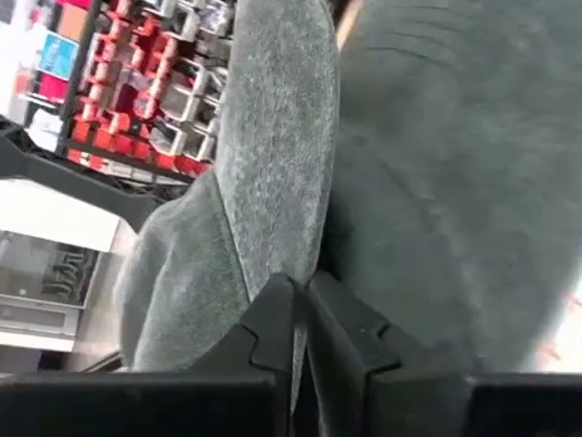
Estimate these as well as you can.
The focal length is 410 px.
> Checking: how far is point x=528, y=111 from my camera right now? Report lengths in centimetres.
Approx. 13.7 centimetres.
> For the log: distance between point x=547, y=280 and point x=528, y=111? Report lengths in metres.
Approx. 0.054 metres.
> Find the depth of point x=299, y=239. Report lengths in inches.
Approx. 4.3 inches.
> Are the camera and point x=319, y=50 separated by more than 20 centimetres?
No.
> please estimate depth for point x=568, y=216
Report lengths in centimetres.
Approx. 12.8 centimetres.
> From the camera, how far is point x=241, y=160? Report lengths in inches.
Approx. 5.0 inches.
